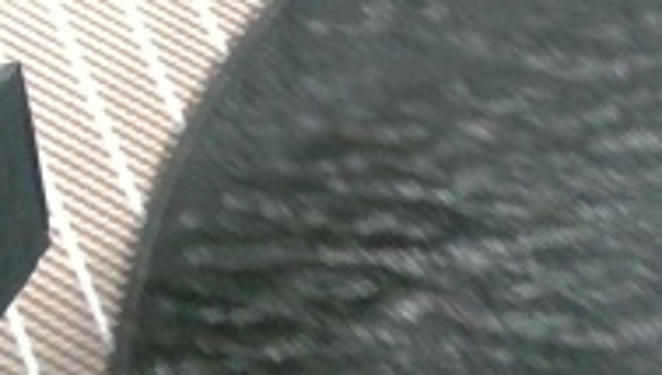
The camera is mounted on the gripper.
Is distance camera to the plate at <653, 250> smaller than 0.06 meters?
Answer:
no
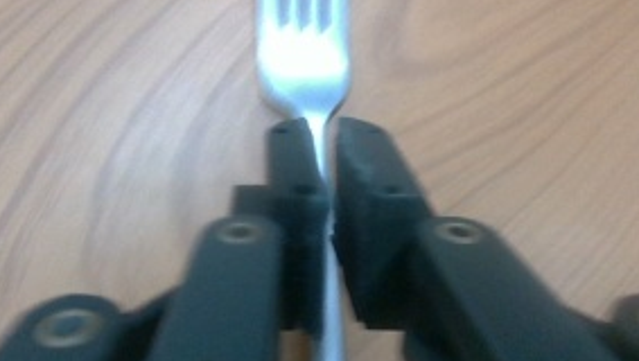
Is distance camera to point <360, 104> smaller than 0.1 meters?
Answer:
no
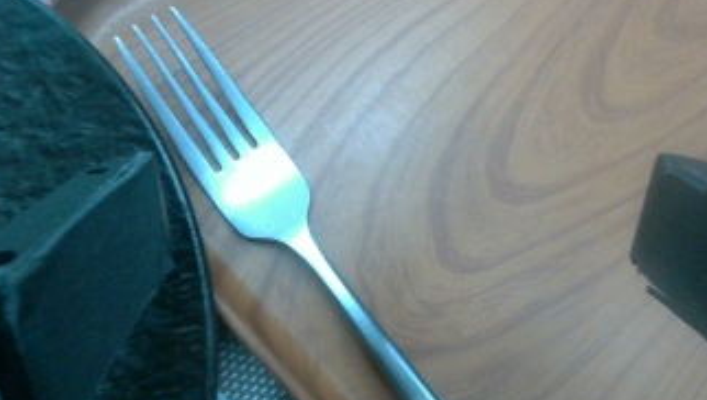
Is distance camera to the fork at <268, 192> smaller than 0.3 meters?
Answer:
yes
